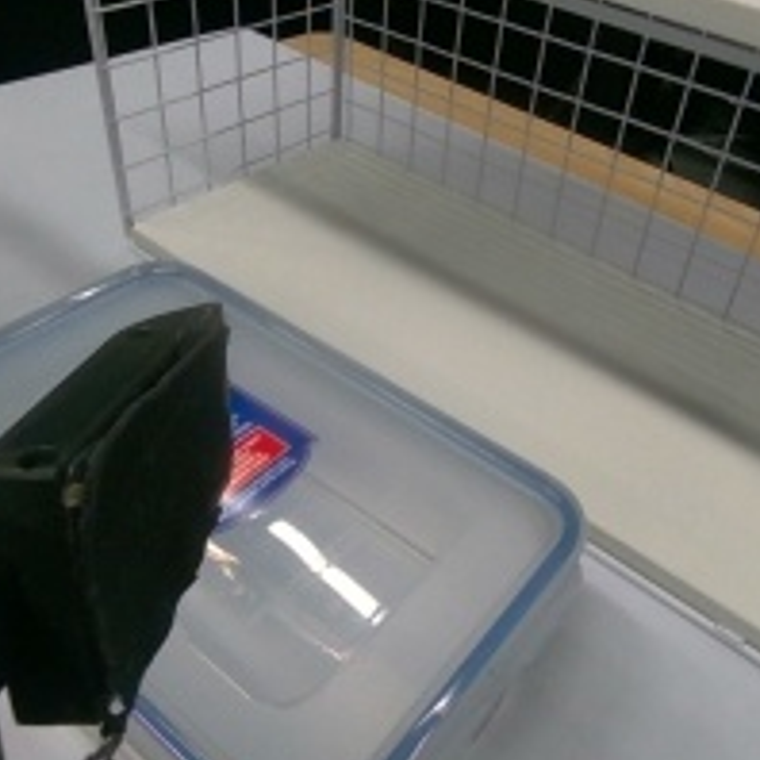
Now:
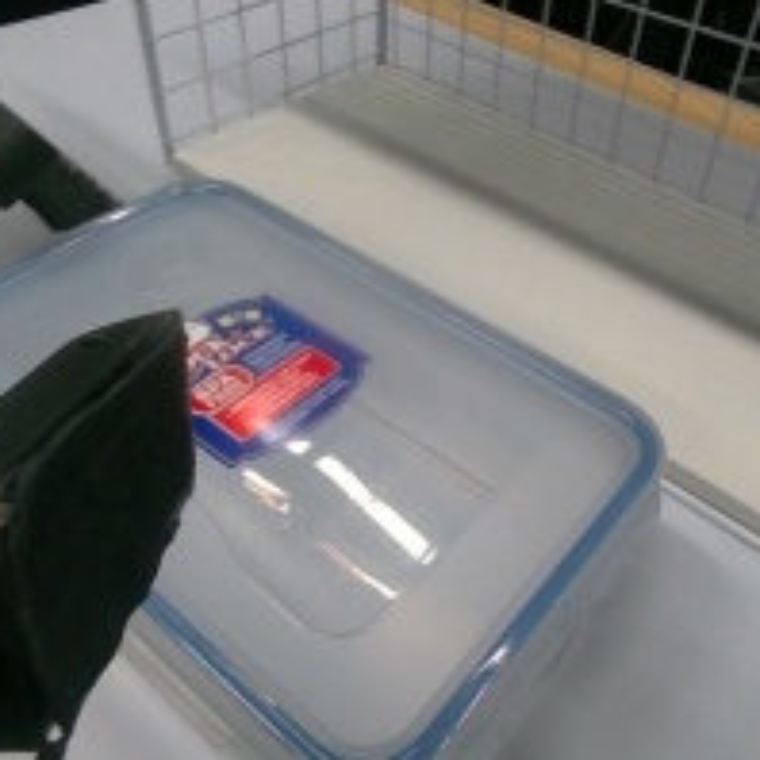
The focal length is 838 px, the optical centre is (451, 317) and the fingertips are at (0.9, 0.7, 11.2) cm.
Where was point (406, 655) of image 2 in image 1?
[349, 717]
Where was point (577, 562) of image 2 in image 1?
[513, 619]
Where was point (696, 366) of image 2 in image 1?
[625, 437]
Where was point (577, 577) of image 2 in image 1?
[514, 633]
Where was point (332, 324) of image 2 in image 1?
[280, 405]
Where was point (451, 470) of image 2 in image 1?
[395, 538]
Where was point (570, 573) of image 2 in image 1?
[507, 629]
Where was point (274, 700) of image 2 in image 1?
out of view
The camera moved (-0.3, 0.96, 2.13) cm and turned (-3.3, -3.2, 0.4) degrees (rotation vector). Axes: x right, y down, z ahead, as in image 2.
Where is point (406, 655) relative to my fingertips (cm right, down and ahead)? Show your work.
Same point in image 1: (349, 717)
Lens distortion: small
With the camera's turn undone = (349, 717) rotated by (3.3, 3.2, -0.4) degrees = (401, 658)
Shift in x = 401 - 406 = -5 px, too small to triangulate
Estimated depth: about 16.8 cm
Right of the camera = (x - centre x) * depth / focal length = (406 - 451) * 16.8 / 838 = -0.9 cm
Down from the camera = (y - centre y) * depth / focal length = (655 - 317) * 16.8 / 838 = 6.8 cm
Offset = (right, down, depth) - fingertips = (-0.9, 6.8, 16.8) - (0.9, 0.7, 11.2) = (-1.8, 6.1, 5.6) cm
Between the fingers? no
